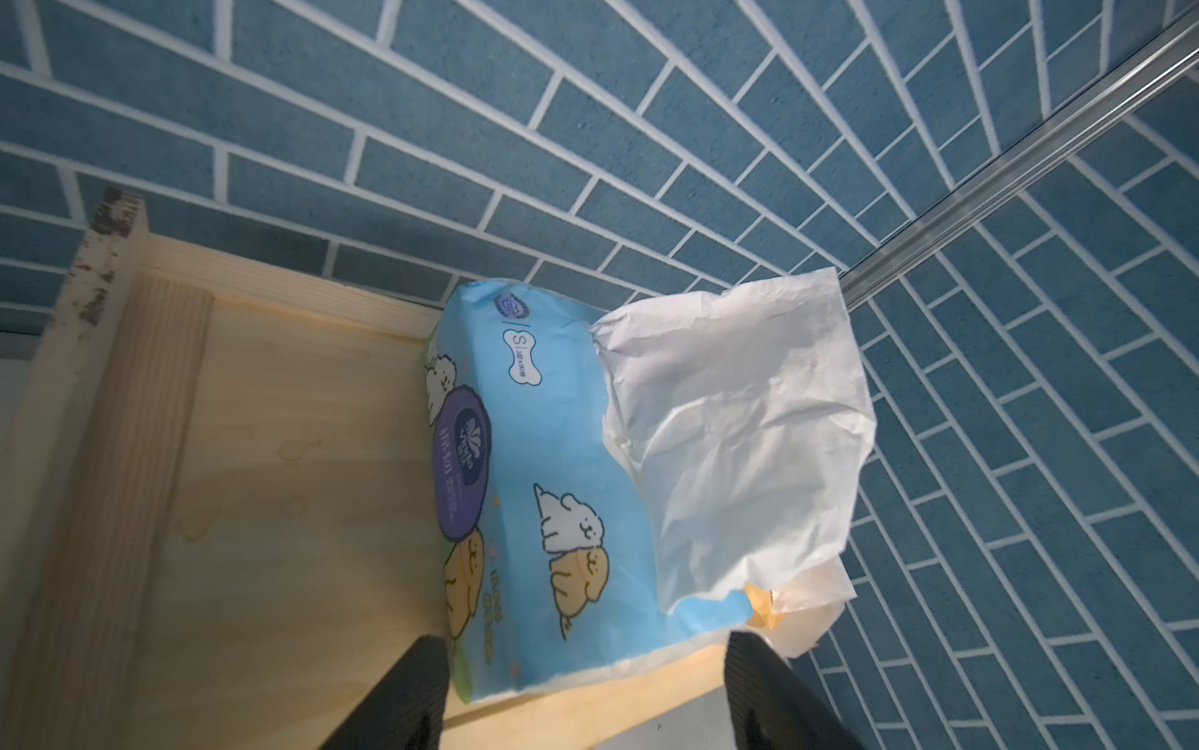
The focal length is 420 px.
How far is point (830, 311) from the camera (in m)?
0.179
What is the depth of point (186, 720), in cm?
9.8
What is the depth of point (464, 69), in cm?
22.8
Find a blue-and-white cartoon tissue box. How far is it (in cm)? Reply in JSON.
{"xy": [551, 584], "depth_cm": 11.9}
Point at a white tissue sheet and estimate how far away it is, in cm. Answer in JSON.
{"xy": [739, 420], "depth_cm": 15.3}
